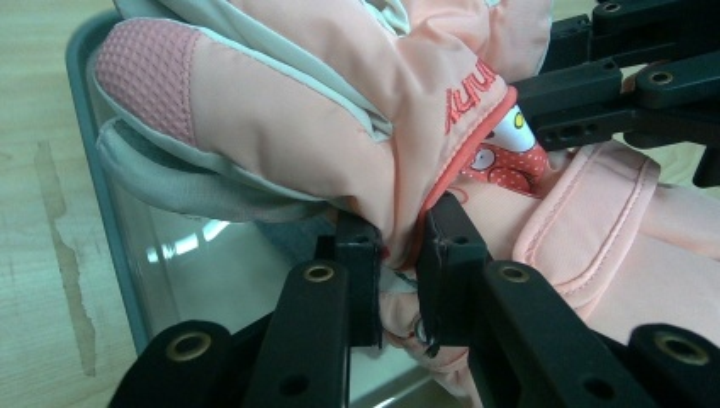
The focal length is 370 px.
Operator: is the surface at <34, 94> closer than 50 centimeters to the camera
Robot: Yes
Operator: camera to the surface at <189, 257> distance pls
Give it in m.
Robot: Depth: 0.231 meters.
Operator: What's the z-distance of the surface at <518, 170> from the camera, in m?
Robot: Around 0.098 meters.
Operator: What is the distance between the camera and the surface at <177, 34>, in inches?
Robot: That's 2.7 inches.
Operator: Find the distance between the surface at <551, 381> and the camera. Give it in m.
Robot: It's about 0.044 meters away.
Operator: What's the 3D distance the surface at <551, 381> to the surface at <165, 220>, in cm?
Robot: I get 24.1 centimeters.
